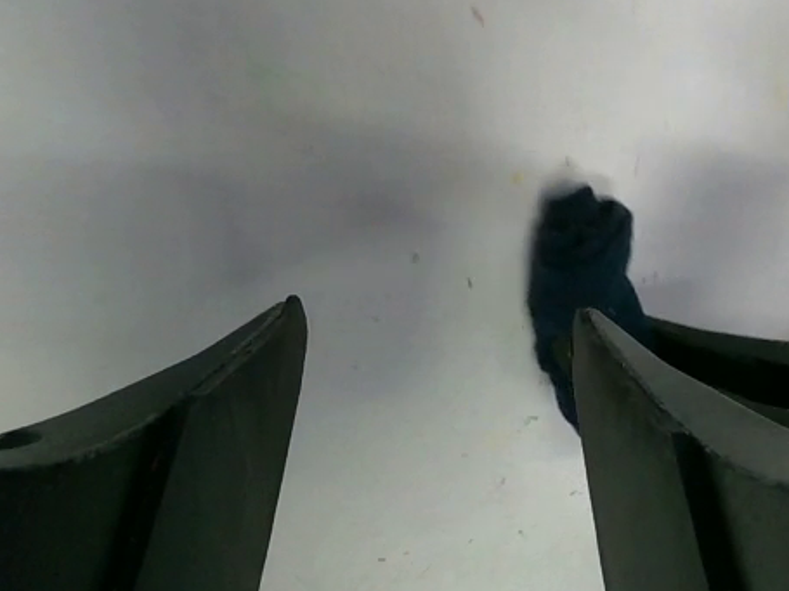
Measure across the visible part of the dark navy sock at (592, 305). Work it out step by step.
Actual size ≈ 3.8 cm
Edges: (530, 314), (637, 299)
Size in the image = √((637 - 530)² + (314 - 299)²) = 108 px
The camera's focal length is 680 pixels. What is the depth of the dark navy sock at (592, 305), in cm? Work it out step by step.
Distance = focal length × actual size / size in the image = 680 × 3.8 / 108 = 23.9 cm
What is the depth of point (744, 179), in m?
0.302
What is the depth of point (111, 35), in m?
0.147
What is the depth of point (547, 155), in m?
0.231
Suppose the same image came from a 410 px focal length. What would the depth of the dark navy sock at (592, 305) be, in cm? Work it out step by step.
Distance = focal length × actual size / size in the image = 410 × 3.8 / 108 = 14.4 cm
